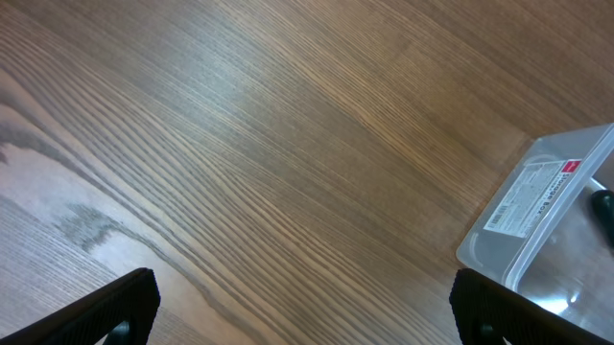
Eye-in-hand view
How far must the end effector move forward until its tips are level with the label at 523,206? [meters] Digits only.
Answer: 0.155
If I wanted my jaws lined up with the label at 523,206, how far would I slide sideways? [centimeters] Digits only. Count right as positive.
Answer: 18.7
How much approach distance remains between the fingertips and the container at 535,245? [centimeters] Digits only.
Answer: 10.6
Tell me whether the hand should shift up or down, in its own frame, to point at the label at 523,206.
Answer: down
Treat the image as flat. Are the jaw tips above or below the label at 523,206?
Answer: below
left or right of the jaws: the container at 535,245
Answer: right
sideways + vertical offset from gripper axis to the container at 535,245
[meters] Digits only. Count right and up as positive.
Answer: (0.166, -0.072)
